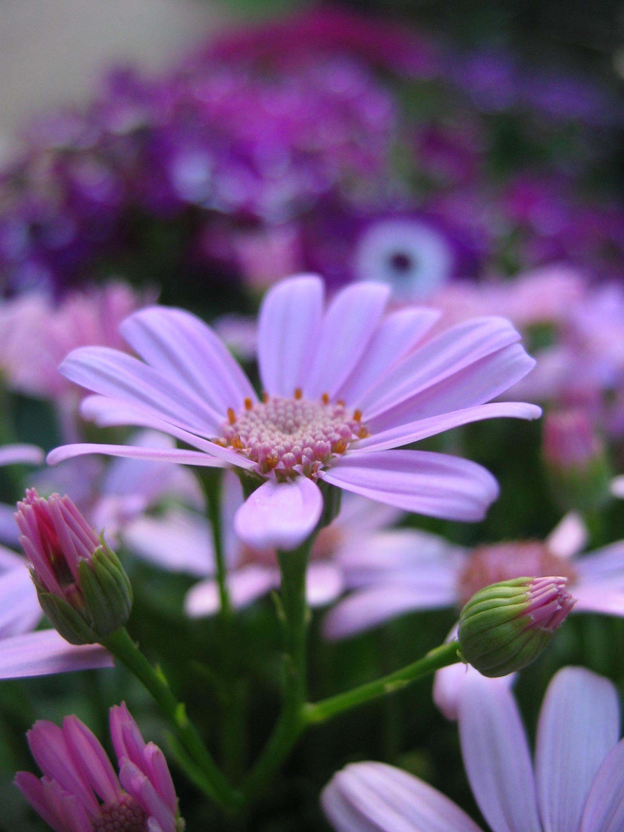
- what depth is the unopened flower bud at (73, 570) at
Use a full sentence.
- Along the camera's viewing axis, the unopened flower bud at (73, 570) is 9.3cm out.
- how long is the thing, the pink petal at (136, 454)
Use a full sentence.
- Lengthwise, the pink petal at (136, 454) comes in at around 1.5cm.
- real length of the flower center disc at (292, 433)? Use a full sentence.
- The length of the flower center disc at (292, 433) is about 1.4cm.
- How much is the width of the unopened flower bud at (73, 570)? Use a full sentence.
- Side to side, the width of the unopened flower bud at (73, 570) is about 0.7cm.
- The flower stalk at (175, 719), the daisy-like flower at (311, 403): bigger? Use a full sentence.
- Regardless of how they appear in the image, the bigger of the flower stalk at (175, 719) and the daisy-like flower at (311, 403) is the daisy-like flower.
